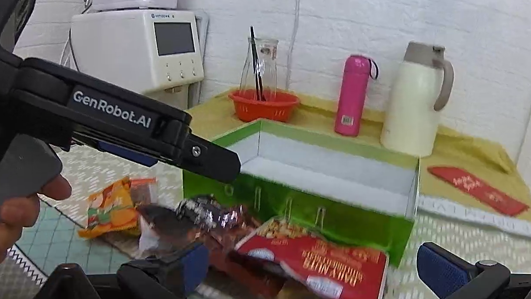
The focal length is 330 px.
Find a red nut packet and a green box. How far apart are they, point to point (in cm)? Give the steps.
Red nut packet: at (317, 264), depth: about 26.4 cm
Green box: at (313, 210), depth: about 33.3 cm
Difference in the image plane: about 3.6 cm
Depth difference = 33.3 - 26.4 = 6.9 cm
Straight-line distance = sqrt(difference in the image plane^2 + depth difference^2) = sqrt(3.6^2 + 6.9^2) = 7.8 cm
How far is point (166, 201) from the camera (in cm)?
39.3
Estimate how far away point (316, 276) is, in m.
0.248
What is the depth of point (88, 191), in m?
0.377
